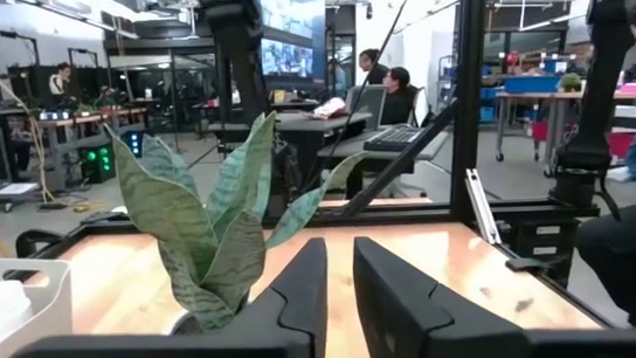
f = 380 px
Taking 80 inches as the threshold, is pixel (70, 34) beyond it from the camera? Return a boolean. True
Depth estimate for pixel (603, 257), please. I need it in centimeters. Around 135.5 centimeters.
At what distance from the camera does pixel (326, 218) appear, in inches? Around 28.9 inches.
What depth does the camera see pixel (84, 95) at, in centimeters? Around 489.4 centimeters.
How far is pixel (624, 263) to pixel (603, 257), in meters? Around 0.057 meters.
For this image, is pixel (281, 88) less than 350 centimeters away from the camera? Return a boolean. True
